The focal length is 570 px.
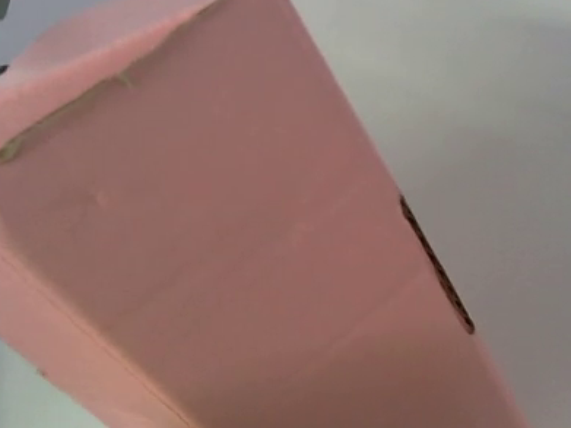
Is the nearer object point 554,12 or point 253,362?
point 253,362

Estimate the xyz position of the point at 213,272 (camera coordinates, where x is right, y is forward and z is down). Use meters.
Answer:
(-0.009, 0.078, 0.008)

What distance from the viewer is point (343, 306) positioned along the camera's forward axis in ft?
0.279

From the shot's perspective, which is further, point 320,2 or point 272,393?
point 320,2

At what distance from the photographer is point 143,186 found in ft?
0.238

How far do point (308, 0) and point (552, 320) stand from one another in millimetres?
362

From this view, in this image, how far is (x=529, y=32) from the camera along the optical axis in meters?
0.335

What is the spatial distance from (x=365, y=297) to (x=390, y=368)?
0.014m

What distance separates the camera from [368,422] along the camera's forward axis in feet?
0.302

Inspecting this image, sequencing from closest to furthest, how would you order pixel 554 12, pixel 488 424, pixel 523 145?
1. pixel 488 424
2. pixel 523 145
3. pixel 554 12

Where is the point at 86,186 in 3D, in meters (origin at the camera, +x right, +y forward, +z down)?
(-0.023, 0.071, -0.003)

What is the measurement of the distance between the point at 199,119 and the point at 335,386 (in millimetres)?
46

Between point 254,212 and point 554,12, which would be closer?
point 254,212

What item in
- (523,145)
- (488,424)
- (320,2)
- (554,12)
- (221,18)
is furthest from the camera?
(320,2)

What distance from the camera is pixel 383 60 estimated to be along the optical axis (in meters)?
0.401

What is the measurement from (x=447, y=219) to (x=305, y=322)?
232mm

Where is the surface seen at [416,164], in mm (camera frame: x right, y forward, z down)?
(78, 333, -29)

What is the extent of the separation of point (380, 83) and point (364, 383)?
12.81 inches

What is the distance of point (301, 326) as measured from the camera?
0.084 metres

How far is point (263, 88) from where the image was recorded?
7.3 centimetres

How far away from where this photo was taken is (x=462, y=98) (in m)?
0.339

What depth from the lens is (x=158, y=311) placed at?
0.255 feet
